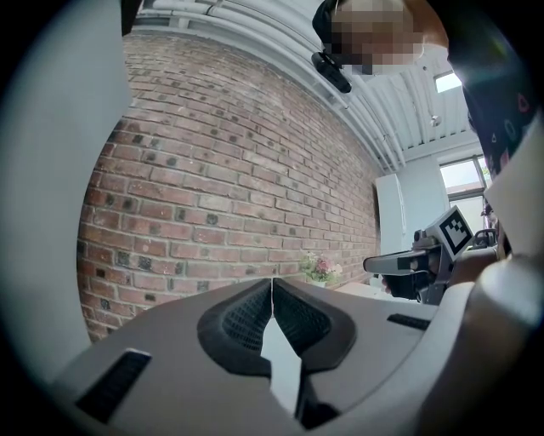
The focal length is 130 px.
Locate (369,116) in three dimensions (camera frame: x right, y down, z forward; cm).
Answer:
(121.2, -123.2, 111.8)

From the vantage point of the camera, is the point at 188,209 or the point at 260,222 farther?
the point at 260,222

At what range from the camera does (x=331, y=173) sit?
0.900 metres

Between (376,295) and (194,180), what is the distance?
3.783ft

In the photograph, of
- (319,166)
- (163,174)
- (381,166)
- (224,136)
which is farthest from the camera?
(381,166)

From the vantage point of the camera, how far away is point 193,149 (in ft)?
1.393

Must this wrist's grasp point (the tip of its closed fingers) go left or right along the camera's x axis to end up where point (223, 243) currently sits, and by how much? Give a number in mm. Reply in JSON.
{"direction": "left", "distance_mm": 184}

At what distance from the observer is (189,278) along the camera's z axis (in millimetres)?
377

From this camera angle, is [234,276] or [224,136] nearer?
[234,276]

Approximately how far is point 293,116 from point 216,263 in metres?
1.002

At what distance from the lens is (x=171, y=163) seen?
0.379 metres

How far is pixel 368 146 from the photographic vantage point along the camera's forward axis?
1685 millimetres

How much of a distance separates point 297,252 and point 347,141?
1.393 m

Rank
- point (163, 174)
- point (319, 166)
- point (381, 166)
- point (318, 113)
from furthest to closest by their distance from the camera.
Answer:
point (381, 166) → point (318, 113) → point (319, 166) → point (163, 174)

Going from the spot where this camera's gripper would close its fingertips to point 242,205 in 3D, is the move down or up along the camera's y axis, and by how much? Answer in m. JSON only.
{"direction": "up", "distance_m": 0.096}

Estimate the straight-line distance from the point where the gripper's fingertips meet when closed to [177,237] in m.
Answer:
0.417

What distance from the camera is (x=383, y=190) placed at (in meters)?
1.321

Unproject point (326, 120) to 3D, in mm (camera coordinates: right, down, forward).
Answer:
(548, -940, 1039)

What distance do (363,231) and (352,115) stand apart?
4.532 feet

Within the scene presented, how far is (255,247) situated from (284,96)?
106.0cm

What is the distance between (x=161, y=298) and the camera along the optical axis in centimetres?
31.3

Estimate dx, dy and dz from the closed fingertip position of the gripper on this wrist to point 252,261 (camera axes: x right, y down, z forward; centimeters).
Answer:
(-8.2, 12.9, 39.5)

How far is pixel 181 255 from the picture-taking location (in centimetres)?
37.4

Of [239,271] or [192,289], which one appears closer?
[192,289]

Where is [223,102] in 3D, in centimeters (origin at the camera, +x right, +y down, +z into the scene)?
(-24.1, -57.2, 50.3)

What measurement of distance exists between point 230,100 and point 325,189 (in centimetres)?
77.7

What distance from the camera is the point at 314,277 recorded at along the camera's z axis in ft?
1.617
